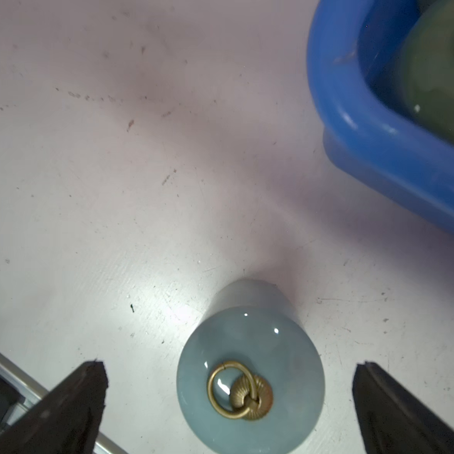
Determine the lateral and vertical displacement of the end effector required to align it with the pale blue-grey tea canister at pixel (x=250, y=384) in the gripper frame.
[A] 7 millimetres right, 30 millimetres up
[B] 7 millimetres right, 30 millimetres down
B
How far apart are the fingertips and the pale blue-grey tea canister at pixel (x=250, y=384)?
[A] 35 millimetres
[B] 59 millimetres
A
